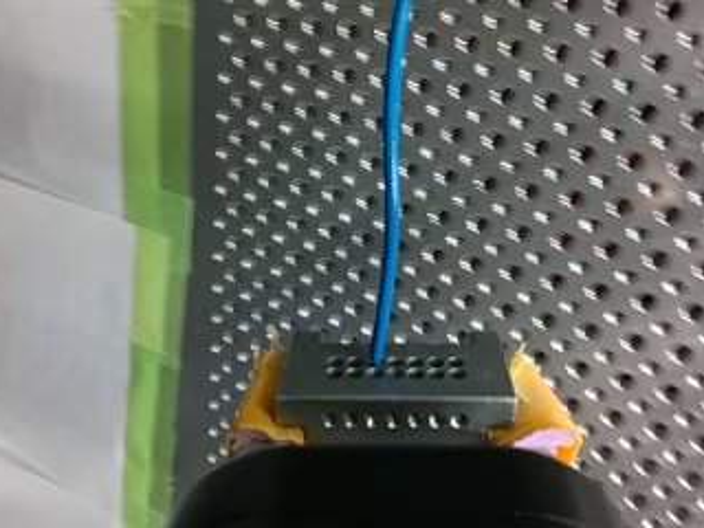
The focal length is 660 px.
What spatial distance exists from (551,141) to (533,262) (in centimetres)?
5.6

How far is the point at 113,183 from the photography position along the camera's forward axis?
1.361 ft

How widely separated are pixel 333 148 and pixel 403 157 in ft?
0.13

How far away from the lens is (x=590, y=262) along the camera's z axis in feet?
0.96

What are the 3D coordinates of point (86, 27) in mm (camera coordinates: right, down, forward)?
(-152, -135, 394)

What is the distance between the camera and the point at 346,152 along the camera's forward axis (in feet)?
1.10

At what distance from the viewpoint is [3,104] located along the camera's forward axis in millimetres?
442

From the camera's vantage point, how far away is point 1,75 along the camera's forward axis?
0.44 m

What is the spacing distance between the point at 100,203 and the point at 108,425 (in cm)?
16.3

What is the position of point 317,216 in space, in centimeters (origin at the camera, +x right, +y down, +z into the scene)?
(-1.8, -2.5, 35.4)

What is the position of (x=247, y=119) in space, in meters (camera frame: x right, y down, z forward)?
(-0.055, -0.077, 0.359)

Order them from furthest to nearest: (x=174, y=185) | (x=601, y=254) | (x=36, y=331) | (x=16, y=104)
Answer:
(x=36, y=331) → (x=16, y=104) → (x=174, y=185) → (x=601, y=254)

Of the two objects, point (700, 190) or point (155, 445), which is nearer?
point (700, 190)

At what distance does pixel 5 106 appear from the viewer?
0.44m

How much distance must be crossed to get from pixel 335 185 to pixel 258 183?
0.05m

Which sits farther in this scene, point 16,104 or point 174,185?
point 16,104

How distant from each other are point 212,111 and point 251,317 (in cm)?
11.9

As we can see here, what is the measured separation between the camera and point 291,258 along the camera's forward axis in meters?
0.37

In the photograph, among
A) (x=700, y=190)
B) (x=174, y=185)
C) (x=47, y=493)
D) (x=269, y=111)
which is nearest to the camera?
(x=700, y=190)

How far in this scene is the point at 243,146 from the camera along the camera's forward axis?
0.36 meters

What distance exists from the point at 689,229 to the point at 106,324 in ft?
1.18

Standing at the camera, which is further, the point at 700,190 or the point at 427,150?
the point at 427,150

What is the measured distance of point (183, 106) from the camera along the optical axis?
1.233ft
